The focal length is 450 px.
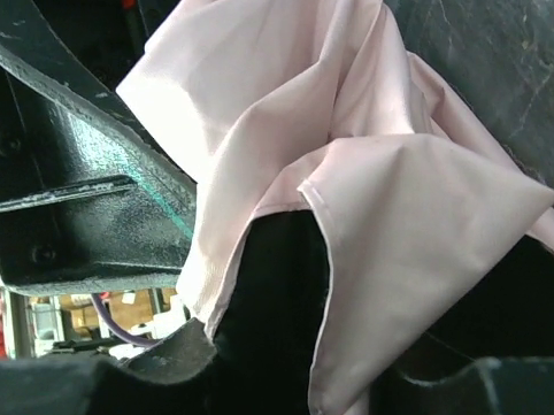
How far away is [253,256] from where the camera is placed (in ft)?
0.252

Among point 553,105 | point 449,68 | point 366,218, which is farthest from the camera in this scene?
point 449,68

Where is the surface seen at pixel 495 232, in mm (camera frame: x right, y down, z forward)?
(33, 4, 66)

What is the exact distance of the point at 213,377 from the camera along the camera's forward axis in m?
0.066

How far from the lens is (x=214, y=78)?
3.39 inches

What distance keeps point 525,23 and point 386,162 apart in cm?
6.4

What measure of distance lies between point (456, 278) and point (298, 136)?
3.8 centimetres

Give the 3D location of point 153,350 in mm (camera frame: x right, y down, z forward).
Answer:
(-23, 26, 84)

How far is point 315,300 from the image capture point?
0.250 ft

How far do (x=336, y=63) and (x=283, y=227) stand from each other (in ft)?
0.115

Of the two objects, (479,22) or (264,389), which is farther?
(479,22)

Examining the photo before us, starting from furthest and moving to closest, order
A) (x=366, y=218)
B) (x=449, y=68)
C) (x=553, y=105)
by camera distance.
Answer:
(x=449, y=68), (x=553, y=105), (x=366, y=218)

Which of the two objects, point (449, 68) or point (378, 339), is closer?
point (378, 339)

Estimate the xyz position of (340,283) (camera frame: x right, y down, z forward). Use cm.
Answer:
(1.0, 1.1, 6.7)

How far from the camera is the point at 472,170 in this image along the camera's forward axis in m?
0.067

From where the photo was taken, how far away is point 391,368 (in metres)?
0.067

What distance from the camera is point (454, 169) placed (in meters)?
0.067

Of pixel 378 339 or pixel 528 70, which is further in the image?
pixel 528 70

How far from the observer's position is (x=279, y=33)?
0.090m

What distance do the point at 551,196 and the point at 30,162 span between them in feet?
0.418

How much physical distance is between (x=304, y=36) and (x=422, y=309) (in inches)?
2.28

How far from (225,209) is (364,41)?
0.044 m

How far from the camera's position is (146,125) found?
0.306 feet
